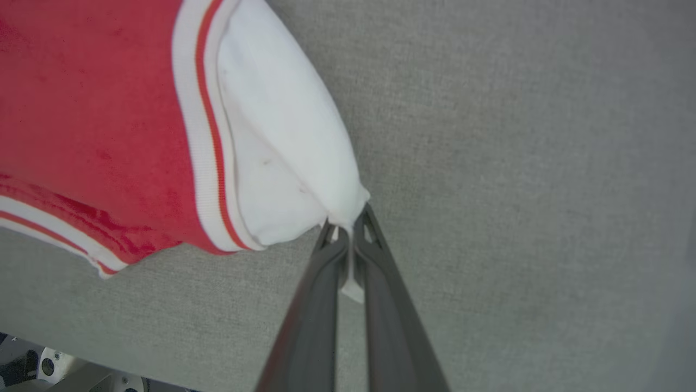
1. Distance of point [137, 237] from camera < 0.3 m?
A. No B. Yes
B. Yes
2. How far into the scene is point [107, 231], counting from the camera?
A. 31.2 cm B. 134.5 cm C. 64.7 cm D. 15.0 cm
D. 15.0 cm
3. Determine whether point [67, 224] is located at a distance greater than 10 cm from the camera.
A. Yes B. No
A. Yes
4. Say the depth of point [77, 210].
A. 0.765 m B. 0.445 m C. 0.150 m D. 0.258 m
C. 0.150 m
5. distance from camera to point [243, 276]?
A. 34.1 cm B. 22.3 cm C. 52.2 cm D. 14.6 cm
D. 14.6 cm
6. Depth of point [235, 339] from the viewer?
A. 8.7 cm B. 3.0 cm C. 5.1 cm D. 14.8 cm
D. 14.8 cm
